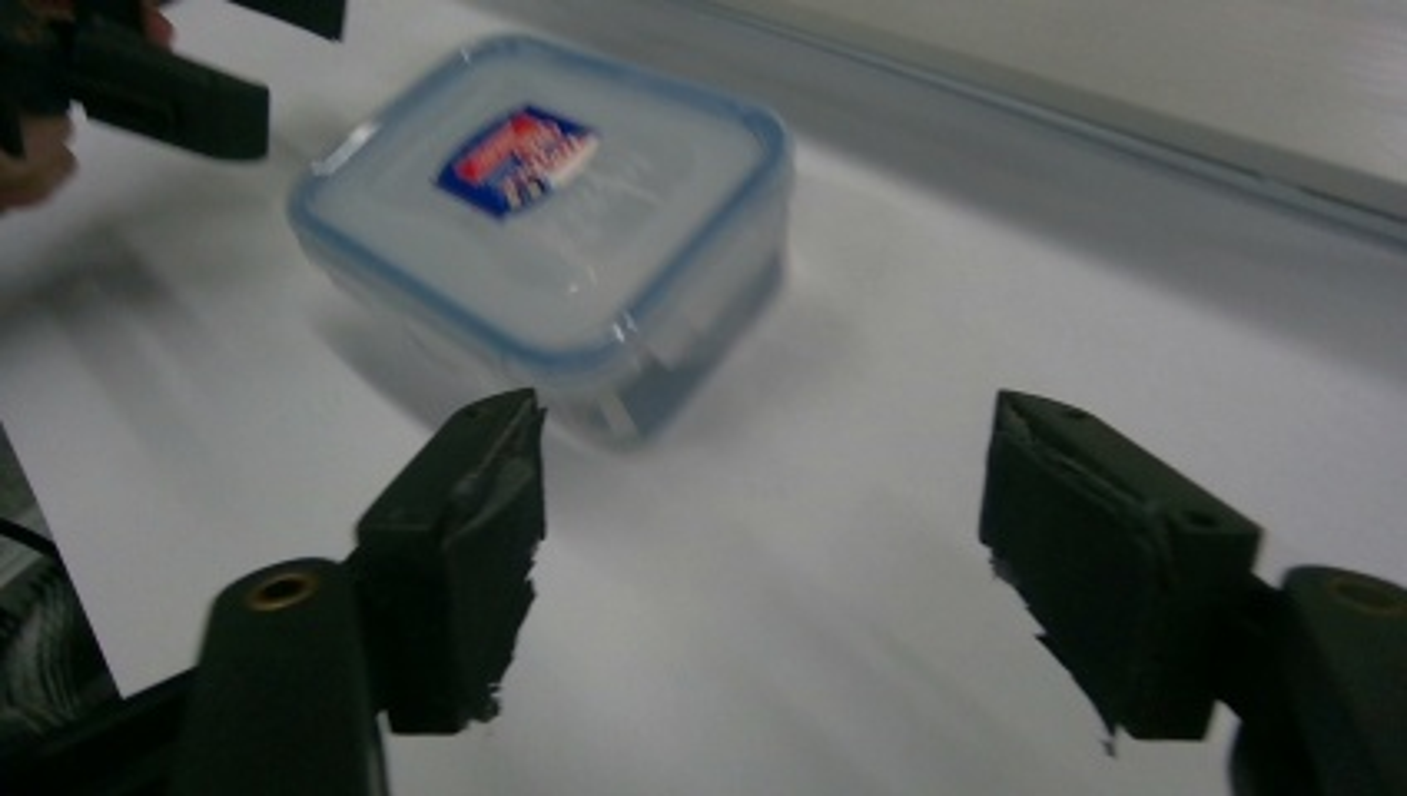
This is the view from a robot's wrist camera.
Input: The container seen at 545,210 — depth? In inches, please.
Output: About 6.8 in
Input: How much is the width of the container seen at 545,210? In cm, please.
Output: About 12.1 cm
